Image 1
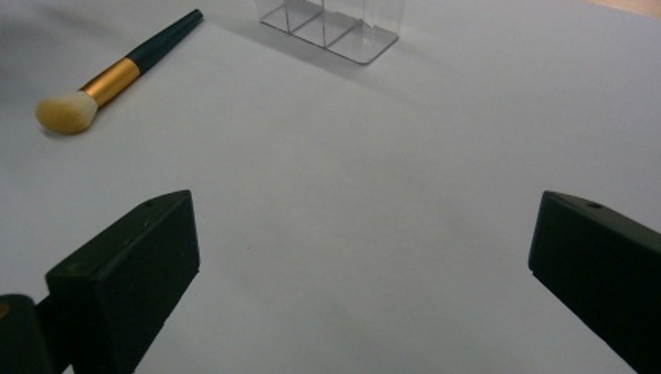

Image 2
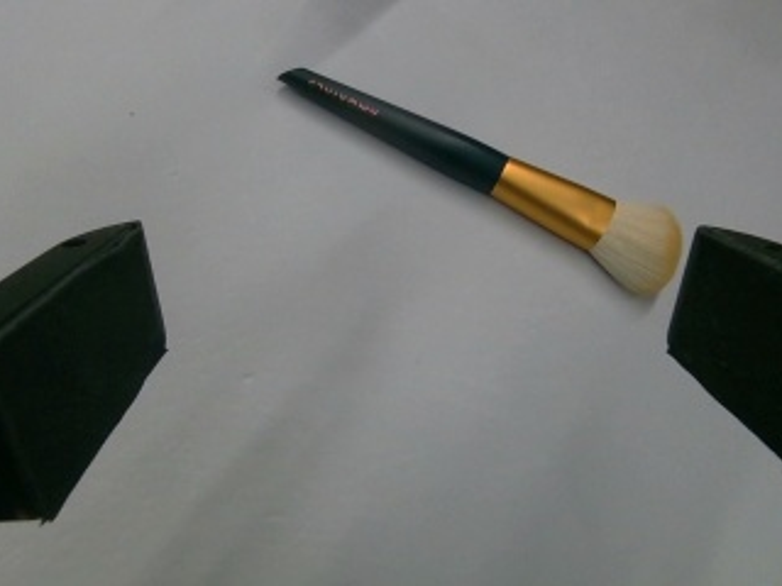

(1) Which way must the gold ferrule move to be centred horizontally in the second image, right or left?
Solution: left
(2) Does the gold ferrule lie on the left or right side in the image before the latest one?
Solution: left
